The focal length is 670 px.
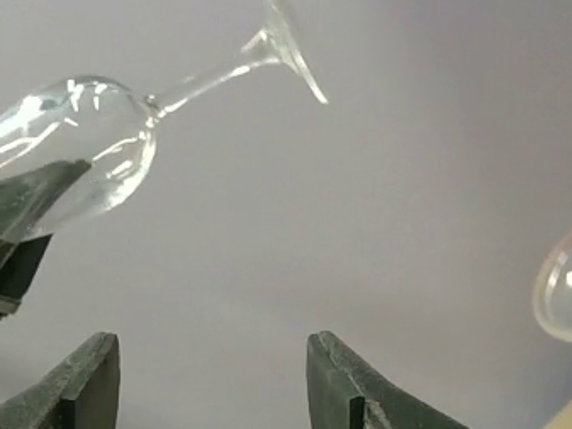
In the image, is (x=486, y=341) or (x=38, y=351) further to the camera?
(x=486, y=341)

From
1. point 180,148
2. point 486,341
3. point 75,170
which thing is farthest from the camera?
point 486,341

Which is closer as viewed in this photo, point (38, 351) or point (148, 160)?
point (148, 160)

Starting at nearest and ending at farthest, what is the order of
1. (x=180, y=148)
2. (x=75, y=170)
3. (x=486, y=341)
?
(x=75, y=170), (x=180, y=148), (x=486, y=341)

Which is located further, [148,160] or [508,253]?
[508,253]

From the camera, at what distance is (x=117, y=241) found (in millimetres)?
681

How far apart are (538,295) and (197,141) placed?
47.4 centimetres

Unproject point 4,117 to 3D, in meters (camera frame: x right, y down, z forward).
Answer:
(-0.138, -0.048, 0.320)

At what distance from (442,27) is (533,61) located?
0.337 ft

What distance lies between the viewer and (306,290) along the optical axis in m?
0.71

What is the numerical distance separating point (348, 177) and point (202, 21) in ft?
0.70

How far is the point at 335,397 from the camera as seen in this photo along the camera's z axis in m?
0.11

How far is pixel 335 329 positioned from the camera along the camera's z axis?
2.343 ft

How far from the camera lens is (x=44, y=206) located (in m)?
0.32

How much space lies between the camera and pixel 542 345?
2.453 feet

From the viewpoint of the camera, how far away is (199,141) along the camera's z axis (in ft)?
2.24

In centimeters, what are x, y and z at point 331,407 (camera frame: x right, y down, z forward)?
(0.8, 3.4, 11.5)

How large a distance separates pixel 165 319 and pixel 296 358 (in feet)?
0.48

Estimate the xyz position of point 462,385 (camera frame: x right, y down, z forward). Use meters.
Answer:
(0.193, 0.189, 0.739)

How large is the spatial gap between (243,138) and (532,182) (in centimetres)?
30.7

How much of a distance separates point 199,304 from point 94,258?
120mm

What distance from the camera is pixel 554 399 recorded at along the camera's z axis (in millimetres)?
755

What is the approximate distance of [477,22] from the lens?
2.332ft
